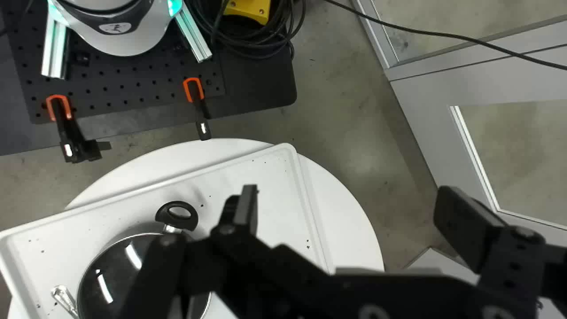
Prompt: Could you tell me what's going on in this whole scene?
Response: Black gripper fingers hang over a round white table holding a white tray with a pot on it. Behind it is a dark table with a perforated board, orange and black clamps, coiled black cables and a white piece of equipment. A grey concrete floor and pale framed panels fill the right side.

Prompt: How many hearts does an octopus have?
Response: Three hearts

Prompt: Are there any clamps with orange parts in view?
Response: Yes, two black clamps with orange parts are on the edge of the dark table.

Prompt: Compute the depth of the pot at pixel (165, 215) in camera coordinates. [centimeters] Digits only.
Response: 64.1

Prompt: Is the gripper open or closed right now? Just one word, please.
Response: Open

